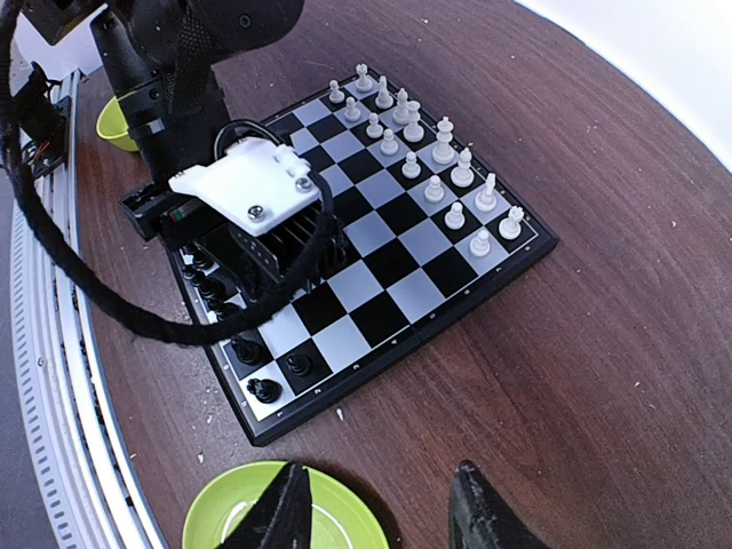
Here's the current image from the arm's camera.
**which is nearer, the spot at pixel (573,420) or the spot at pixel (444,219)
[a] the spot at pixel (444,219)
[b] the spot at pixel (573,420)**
[b]

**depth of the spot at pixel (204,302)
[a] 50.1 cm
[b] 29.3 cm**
[b]

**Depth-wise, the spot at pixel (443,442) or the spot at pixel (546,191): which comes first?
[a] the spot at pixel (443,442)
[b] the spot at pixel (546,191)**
[a]

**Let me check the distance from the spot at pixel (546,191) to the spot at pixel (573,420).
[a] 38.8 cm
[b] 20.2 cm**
[b]

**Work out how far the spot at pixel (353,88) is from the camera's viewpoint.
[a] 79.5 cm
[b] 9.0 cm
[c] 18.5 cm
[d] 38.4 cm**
[d]

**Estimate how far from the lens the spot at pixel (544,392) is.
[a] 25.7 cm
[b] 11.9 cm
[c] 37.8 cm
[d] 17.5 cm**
[a]

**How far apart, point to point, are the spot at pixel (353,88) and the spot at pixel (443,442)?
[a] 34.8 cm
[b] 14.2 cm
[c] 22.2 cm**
[a]

